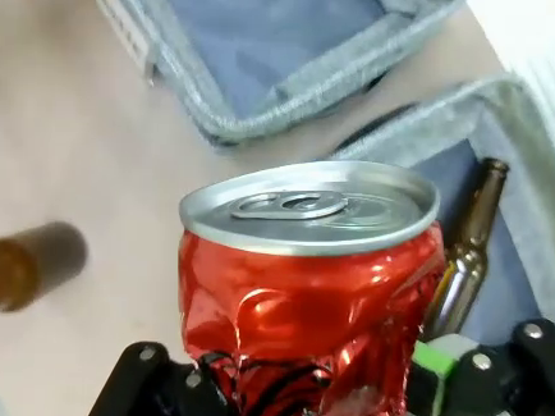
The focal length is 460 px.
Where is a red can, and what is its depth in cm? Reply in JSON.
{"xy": [312, 263], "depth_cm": 9.6}
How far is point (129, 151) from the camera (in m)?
0.381
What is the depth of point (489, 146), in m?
0.375
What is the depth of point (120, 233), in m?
0.383
